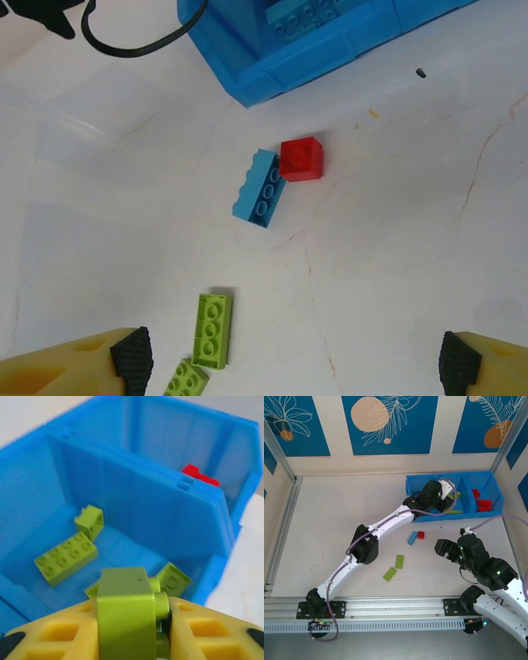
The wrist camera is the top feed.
With respect to the gripper tips, the lateral displacement of the light blue bar seen at (259, 188) is 0.030 metres to the left.
I need to move sideways to line up with the red square seen at (301, 158), and the move is 0.005 metres to the right.
Along the gripper's pointing direction, the red square seen at (301, 158) lies ahead of the fingertips by 0.225 metres.
Along where the gripper points, the separation between its tips and the light blue bar seen at (259, 188) is 0.216 metres.
